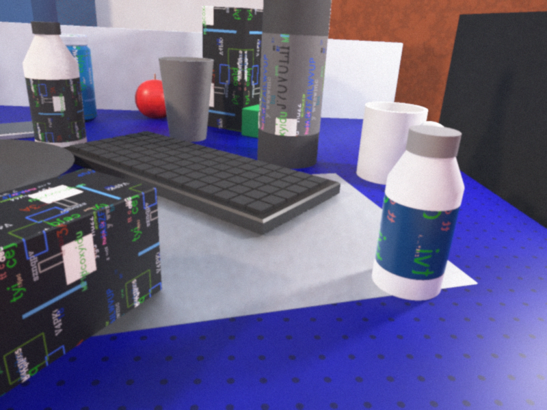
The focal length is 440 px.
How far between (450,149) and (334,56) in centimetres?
59.2

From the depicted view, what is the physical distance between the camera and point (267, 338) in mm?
241

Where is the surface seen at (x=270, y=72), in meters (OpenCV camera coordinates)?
(-0.003, -0.149, 0.495)

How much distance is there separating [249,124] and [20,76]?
1.437ft

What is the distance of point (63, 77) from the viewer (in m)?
0.506

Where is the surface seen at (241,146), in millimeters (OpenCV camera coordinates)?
(-45, -81, 611)

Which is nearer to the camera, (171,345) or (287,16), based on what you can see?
(171,345)

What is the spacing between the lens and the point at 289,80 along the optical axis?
0.488 meters

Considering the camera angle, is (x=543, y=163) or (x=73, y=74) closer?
(x=73, y=74)

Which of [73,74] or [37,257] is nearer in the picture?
[37,257]

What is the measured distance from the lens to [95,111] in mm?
707

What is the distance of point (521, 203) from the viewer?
614 millimetres

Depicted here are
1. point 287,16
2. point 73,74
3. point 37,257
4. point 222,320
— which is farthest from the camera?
point 73,74

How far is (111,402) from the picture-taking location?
196 mm

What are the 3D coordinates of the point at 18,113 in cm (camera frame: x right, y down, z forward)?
(-42.7, -15.4, 73.7)

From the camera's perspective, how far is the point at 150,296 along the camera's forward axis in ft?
0.884

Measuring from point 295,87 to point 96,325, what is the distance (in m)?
0.343

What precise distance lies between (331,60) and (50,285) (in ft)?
2.291

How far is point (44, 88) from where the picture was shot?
50.1 centimetres

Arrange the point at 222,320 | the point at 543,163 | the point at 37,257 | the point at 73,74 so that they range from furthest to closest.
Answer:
the point at 543,163, the point at 73,74, the point at 222,320, the point at 37,257

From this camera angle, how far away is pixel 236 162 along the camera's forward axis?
18.90 inches

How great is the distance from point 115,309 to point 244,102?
48.1cm

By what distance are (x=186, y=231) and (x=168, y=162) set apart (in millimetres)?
142
